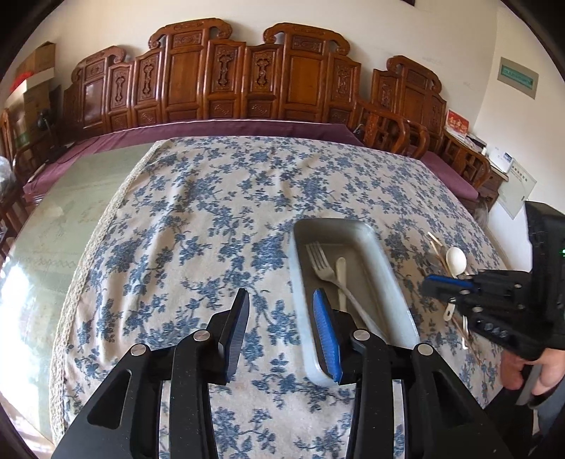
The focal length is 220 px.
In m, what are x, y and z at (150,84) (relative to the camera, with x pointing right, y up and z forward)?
(-0.792, 0.935, 0.867)

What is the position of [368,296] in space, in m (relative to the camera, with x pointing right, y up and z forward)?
(0.120, -0.079, 0.280)

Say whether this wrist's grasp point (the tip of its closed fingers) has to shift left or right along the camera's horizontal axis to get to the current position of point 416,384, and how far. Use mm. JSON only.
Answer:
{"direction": "right", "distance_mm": 45}

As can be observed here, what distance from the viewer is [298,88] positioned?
1.037 m

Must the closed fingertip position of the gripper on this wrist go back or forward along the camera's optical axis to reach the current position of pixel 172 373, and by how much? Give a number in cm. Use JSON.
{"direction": "back", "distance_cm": 7.6}

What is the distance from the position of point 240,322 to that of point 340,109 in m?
1.387

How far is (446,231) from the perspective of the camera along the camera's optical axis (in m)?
0.420

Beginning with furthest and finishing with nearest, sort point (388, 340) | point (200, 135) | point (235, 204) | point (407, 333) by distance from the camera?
1. point (200, 135)
2. point (235, 204)
3. point (388, 340)
4. point (407, 333)

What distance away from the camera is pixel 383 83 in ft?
3.391

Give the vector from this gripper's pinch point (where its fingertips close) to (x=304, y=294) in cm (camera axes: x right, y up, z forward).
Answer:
(2.2, -2.1, 8.4)

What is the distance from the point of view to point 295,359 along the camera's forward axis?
215 millimetres

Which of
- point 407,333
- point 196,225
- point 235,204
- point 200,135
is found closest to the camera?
point 407,333

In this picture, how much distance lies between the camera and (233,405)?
6.69 inches

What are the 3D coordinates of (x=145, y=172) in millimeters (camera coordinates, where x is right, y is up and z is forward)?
(-324, 162, 423)

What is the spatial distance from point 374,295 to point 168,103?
138.0cm

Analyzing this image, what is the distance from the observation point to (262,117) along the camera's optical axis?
3.669ft

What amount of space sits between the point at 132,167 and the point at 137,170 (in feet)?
0.122

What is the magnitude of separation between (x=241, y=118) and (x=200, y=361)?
1298 mm

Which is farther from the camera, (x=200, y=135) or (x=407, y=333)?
(x=200, y=135)

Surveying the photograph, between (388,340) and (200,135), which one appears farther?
(200,135)

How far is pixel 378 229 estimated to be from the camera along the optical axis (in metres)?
0.383

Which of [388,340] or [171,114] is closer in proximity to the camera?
[388,340]

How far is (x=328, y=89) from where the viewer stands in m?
1.050

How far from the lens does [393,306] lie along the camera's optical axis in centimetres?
23.8

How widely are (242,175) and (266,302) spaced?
0.965ft

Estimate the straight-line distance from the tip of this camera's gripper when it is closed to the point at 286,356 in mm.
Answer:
128

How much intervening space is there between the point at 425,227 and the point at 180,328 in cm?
50.1
